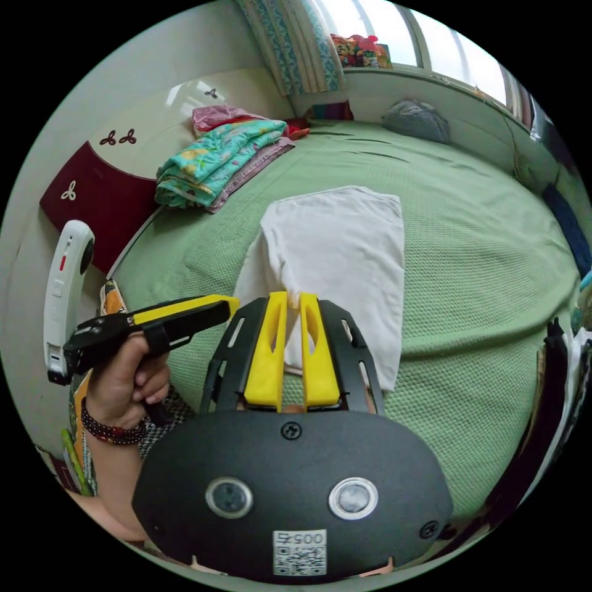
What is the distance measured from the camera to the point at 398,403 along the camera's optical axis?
15.3cm

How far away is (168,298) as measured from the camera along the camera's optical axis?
1.042 ft

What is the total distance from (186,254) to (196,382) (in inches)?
11.73

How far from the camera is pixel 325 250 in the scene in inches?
9.91

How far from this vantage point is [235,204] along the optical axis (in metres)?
0.414

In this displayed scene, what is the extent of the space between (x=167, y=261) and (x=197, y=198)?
19.5cm

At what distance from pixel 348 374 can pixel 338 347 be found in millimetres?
14

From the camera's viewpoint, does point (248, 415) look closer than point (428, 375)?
Yes

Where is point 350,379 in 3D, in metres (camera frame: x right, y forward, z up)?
(0.023, 0.064, -0.033)

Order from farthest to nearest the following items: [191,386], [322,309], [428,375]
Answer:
[191,386] → [428,375] → [322,309]

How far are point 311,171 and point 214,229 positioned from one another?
0.309 metres

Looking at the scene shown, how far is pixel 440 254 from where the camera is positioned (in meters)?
0.208

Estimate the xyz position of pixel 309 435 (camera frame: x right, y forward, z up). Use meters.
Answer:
(0.005, 0.043, -0.042)

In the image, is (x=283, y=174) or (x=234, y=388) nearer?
(x=234, y=388)

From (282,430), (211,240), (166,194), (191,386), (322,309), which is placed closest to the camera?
(282,430)

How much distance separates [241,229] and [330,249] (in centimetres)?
21.1

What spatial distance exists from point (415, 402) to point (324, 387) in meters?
0.174

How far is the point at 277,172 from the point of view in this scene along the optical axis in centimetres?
45.9

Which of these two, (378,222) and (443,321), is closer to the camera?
(443,321)

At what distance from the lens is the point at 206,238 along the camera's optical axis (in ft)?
1.202

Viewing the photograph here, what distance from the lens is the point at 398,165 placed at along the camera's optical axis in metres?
0.352

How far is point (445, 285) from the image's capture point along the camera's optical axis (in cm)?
19.0

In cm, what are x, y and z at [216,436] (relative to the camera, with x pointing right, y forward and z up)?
(-2.5, 4.1, -4.4)
